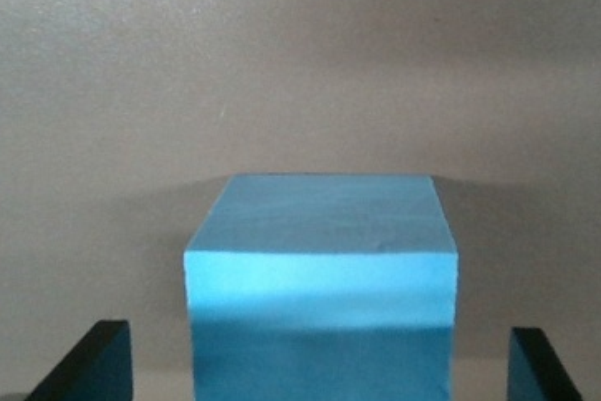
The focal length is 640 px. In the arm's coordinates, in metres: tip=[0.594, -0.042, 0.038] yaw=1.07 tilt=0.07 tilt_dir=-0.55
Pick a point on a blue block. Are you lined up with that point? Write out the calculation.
Blue block: at (320, 275)
Where the gripper would land: (320, 364)
Offset right in the image ≈ 0.003 m
Offset up in the image ≈ 0.038 m
Image right, in the arm's axes = (cos(yaw), sin(yaw)) = (cos(1.07), sin(1.07)) = (0.480, 0.877)
Image up, in the arm's axes = (-sin(yaw), cos(yaw)) = (-0.877, 0.480)
Move = offset right * image right + offset up * image up = 0.003 * (0.480, 0.877) + 0.038 * (-0.877, 0.480) = (-0.032, 0.021) m
Goal = tip + move = (0.594, -0.042) + (-0.032, 0.021) = (0.562, -0.021) m
Distance to move = sqrt((-0.032)^2 + 0.021^2) = 0.038 m
Lined up (within 0.02 m)? 0.038 >= 0.02, so no
